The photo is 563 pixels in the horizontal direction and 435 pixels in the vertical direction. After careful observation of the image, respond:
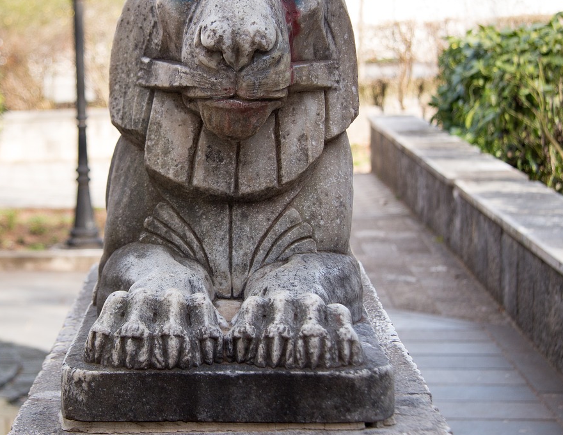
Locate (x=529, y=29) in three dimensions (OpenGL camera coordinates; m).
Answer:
(2.10, 1.59, -8.04)

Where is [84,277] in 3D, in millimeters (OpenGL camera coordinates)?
(-1617, -490, -7685)

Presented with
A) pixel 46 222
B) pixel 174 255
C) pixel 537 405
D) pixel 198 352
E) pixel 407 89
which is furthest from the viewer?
pixel 407 89

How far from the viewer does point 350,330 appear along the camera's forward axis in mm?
2345

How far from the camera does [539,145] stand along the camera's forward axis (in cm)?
796

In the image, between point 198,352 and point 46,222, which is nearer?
point 198,352

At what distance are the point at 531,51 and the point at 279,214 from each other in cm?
535

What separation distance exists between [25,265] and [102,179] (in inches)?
172

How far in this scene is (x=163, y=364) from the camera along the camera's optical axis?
228cm

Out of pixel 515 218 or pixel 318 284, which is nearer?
pixel 318 284

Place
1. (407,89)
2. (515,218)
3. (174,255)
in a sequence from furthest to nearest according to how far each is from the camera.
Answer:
(407,89)
(515,218)
(174,255)

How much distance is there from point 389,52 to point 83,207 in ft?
27.3

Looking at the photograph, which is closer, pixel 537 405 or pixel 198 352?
pixel 198 352

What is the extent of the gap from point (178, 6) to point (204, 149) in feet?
1.34

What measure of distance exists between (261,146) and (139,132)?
360 mm

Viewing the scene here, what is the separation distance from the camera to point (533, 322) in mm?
5309

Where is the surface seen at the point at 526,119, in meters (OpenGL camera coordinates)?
(1.98, 0.80, -7.71)

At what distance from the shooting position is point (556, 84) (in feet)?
24.7

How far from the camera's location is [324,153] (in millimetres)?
2801

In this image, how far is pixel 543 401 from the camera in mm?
4513

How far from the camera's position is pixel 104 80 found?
14817 mm

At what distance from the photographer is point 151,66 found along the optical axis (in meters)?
2.64

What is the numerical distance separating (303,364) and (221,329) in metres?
0.24
